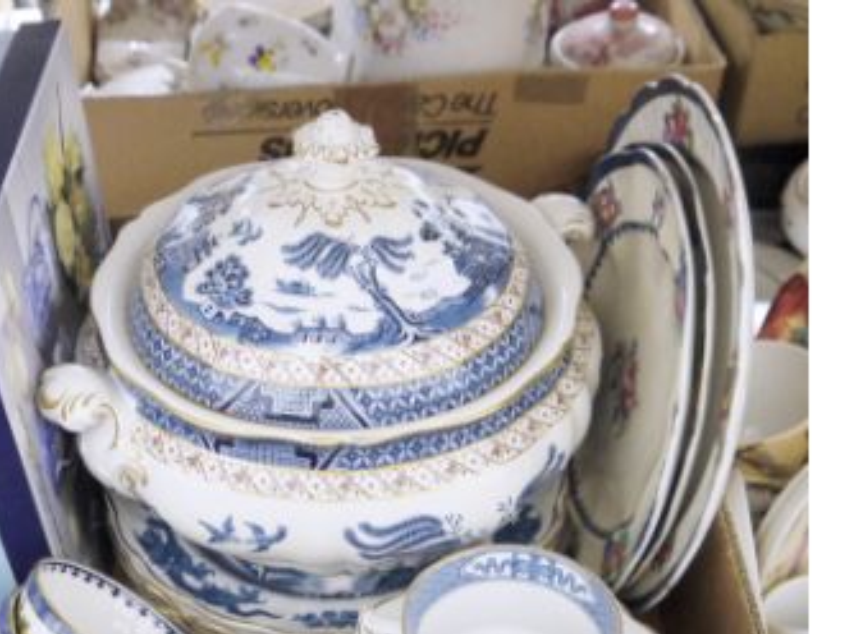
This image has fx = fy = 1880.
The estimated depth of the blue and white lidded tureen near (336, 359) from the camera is 84 cm.
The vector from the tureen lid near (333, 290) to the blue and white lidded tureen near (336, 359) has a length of 3 cm.
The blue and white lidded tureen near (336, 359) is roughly 25 cm across.
